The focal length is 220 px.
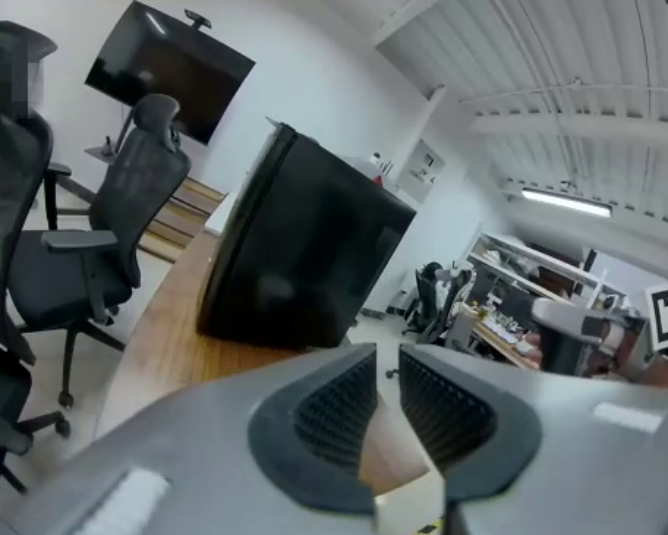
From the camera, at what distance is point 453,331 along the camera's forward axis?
1.485 metres

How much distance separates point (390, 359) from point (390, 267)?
1.046 metres

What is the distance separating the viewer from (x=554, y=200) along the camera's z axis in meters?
1.714

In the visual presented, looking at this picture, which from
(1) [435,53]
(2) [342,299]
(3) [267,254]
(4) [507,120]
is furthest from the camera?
(4) [507,120]

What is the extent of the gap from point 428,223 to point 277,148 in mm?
2470

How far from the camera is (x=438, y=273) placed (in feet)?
5.658

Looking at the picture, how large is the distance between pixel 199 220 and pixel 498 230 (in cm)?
436.2

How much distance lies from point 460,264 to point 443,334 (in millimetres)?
572

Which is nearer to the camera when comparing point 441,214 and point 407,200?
point 407,200

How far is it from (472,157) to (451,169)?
1.523 feet

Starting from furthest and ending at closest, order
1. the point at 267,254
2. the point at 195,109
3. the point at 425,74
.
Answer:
the point at 425,74
the point at 195,109
the point at 267,254

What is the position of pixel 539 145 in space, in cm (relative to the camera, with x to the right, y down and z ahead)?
(232.6, -139.2, 161.3)

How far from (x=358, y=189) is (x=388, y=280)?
7.595 feet

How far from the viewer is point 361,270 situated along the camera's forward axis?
54.4cm

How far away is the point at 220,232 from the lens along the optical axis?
0.965 m

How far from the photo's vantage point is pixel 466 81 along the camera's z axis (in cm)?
153.6

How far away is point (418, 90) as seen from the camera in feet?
6.214

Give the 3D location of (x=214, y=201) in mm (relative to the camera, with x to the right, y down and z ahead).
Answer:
(-1005, -516, 1751)

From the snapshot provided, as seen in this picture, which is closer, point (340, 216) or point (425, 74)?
point (340, 216)

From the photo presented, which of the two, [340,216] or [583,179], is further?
[583,179]

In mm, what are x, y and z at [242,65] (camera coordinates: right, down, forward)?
(-729, -1369, 1187)

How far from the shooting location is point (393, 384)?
5.690ft

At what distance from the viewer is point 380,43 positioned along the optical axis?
1.510 meters
